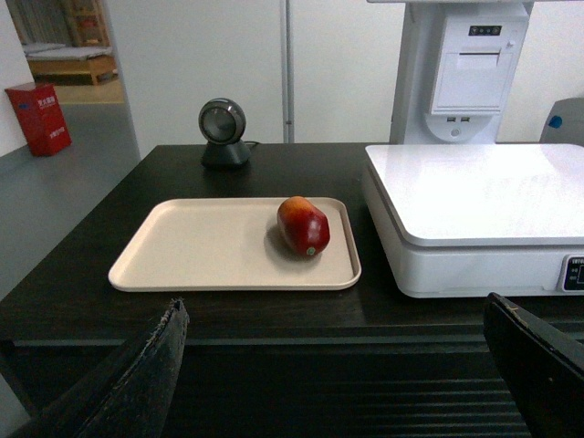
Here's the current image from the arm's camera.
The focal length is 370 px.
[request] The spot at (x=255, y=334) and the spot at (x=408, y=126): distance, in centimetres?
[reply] ~47.5 centimetres
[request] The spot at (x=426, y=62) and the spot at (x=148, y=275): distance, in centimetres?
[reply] ~53.3 centimetres
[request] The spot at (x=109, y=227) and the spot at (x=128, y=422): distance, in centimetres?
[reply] ~54.9 centimetres
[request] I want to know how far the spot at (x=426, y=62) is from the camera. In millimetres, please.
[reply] The spot at (x=426, y=62) sits about 597 millimetres away.
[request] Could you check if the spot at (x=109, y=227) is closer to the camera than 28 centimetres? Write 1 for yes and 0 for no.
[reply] 0
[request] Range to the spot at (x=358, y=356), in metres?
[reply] Maybe 0.388 metres.
